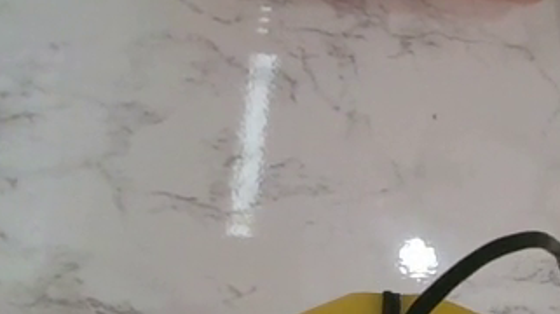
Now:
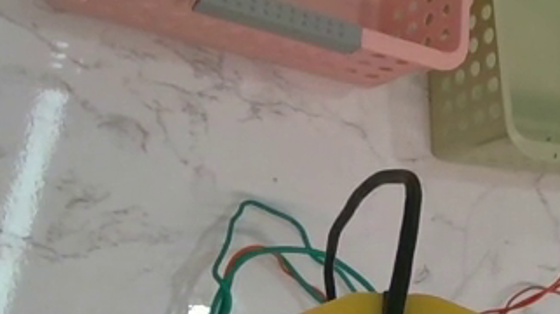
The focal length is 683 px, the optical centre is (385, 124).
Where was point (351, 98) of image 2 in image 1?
[512, 17]
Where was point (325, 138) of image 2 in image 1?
[486, 66]
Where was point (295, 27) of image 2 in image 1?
out of view
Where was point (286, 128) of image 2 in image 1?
[442, 59]
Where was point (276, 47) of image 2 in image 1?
out of view
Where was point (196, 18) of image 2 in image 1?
out of view
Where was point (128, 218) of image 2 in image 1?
[286, 172]
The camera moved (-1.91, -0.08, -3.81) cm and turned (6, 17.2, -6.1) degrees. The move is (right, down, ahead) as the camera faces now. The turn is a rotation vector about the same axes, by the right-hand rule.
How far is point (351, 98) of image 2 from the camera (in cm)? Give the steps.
In image 1: (512, 17)
Lens distortion: small
With the camera's turn undone = (512, 17) rotated by (-6, -17.2, 6.1) degrees = (312, 93)
Parallax in x = 312 - 351 = -39 px
Pixels from centre = 312 - 385 = -73 px
Depth = (focal length * move right - pixels from centre * move ahead) / parallax = (683 * (-1.91) - (-73) * (-3.81)) / (-39) = (-1304.53 - 278.13) / (-39) = -1582.66 / (-39) = 40.6 cm
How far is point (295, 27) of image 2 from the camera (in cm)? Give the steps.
In image 1: out of view, so can't triangulate
Depth by eye ≈ 30.9 cm
